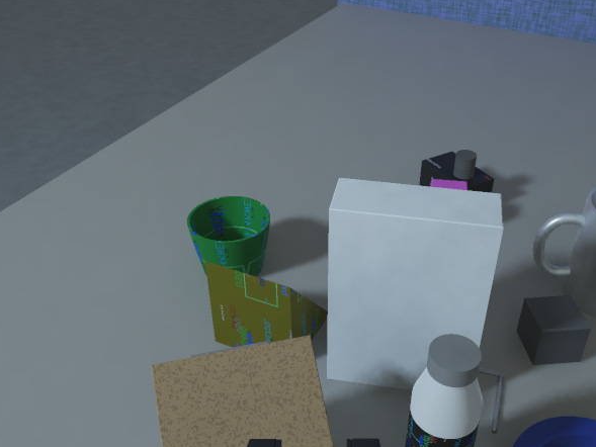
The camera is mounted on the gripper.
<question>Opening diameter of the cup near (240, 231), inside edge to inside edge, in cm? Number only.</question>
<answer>7.1</answer>
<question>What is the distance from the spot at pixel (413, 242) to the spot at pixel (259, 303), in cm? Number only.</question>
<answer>14.0</answer>
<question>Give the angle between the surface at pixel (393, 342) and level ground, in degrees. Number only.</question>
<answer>90</answer>
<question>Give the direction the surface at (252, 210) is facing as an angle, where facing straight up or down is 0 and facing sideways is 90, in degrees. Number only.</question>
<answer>82</answer>
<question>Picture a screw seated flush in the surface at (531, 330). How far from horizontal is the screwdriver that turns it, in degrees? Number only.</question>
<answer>0</answer>
